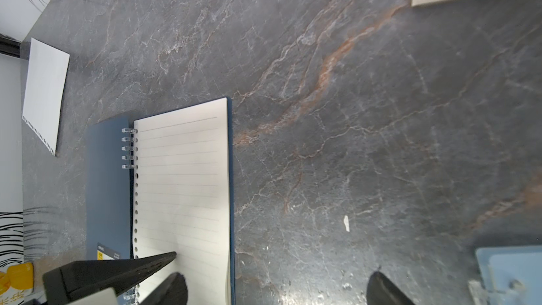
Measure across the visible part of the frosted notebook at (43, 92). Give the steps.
Real size ≈ 17.6 cm
Edges: (37, 135), (50, 46)
Size in pixels = √((50 − 37)² + (135 − 46)²) = 90 px
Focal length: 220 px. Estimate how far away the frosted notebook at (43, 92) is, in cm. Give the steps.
Distance = focal length × real size / size in pixels = 220 × 17.6 / 90 = 43.0 cm
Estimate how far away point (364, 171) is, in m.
0.13
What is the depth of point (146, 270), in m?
0.19
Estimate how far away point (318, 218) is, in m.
0.14
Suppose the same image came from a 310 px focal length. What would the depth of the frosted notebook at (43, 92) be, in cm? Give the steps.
Distance = focal length × real size / size in pixels = 310 × 17.6 / 90 = 60.6 cm
